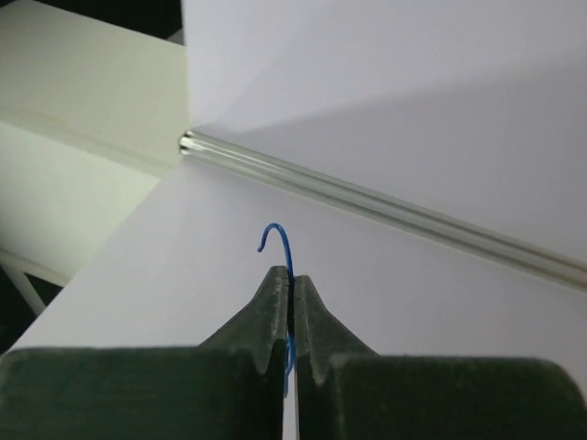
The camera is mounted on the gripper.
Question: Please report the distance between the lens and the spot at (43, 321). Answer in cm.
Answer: Approx. 47.1 cm

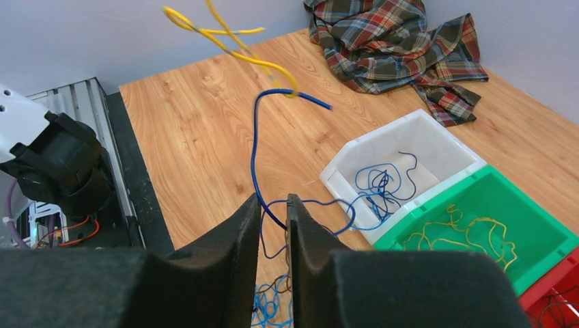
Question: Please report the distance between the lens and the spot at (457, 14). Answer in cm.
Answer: Approx. 63.7 cm

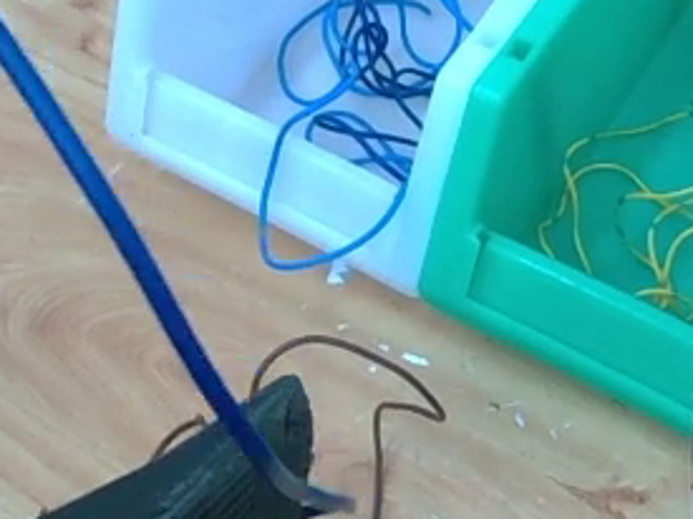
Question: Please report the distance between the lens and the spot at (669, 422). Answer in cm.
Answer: Approx. 27.8 cm

